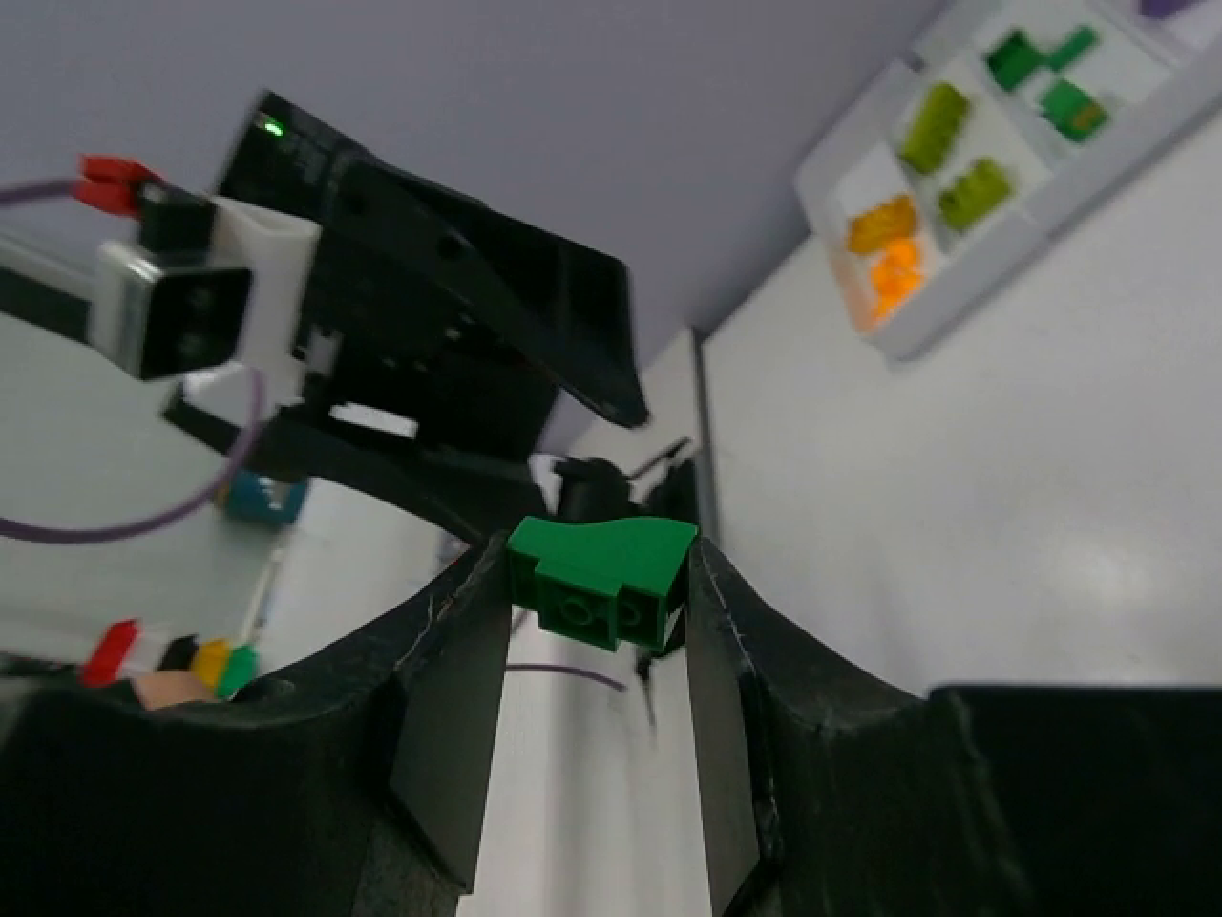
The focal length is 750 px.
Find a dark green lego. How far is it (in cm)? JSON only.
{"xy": [604, 581], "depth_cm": 12.7}
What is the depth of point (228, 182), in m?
0.291
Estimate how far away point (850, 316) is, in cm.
58.7
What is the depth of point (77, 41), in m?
0.660
